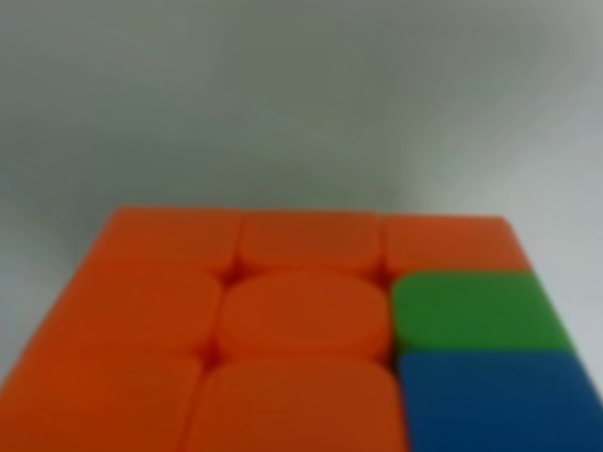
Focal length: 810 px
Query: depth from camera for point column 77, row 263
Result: 17.0 centimetres or so.
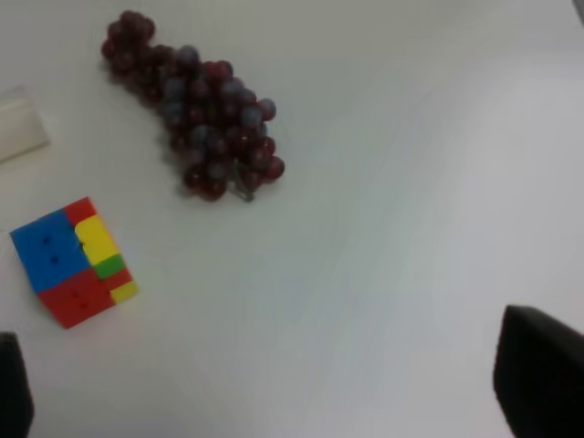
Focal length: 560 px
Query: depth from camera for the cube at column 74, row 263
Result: 35.4 centimetres or so.
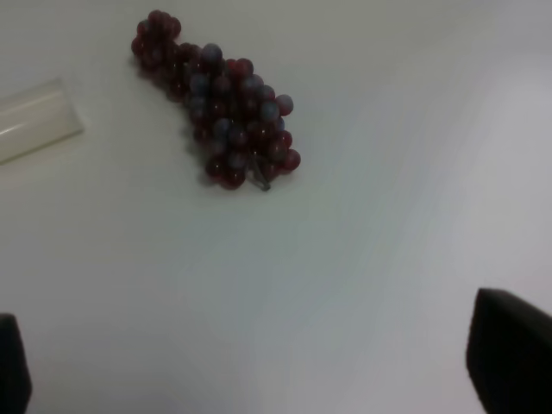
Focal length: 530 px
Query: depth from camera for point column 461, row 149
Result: 46.6 centimetres or so.
